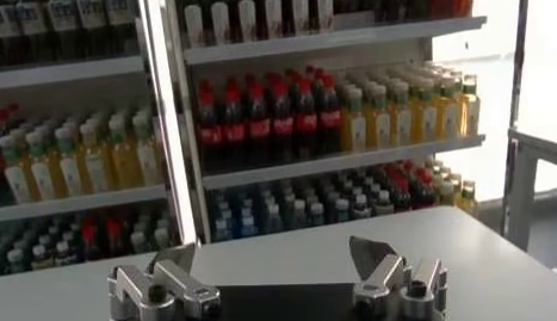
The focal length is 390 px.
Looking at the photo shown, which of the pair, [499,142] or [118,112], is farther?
[499,142]

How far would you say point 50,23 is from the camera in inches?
40.41

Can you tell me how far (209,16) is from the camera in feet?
3.610

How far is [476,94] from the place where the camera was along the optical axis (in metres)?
1.230

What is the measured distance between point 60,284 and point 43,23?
78.0cm

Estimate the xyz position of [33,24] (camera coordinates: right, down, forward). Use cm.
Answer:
(-65.0, -36.1, 100.6)

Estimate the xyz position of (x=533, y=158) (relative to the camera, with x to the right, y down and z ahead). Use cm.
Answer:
(66.3, -0.6, 103.4)

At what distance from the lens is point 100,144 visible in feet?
3.602

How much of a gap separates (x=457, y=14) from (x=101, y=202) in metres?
1.200

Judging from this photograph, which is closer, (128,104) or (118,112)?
(118,112)

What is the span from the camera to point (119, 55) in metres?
1.062

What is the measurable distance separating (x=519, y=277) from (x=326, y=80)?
0.802m

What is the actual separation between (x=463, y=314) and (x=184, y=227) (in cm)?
76.2

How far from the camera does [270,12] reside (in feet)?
3.611

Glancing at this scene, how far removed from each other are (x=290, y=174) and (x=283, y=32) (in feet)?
1.356

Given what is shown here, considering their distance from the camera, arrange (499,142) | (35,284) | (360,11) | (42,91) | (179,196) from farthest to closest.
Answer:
(499,142)
(42,91)
(360,11)
(179,196)
(35,284)

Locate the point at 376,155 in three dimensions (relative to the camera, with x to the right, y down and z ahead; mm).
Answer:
(294, -15, 1193)

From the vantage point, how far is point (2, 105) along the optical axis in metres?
1.296

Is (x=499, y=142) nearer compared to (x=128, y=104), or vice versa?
(x=128, y=104)

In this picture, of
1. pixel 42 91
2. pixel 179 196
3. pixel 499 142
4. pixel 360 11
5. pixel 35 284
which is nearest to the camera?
pixel 35 284

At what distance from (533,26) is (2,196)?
2.254 m

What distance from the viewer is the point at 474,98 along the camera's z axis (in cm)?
122.3

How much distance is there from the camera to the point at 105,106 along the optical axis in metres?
1.344
